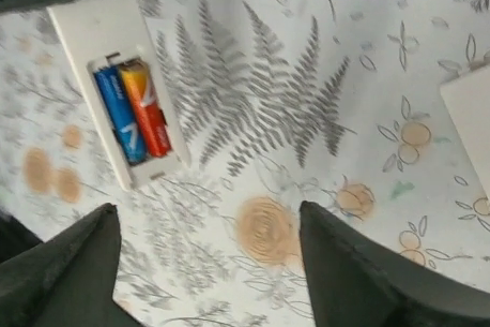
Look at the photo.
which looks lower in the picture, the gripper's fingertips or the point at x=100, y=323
the point at x=100, y=323

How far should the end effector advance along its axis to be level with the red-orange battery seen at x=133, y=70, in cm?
7.1 cm

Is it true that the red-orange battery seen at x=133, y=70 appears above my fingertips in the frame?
yes

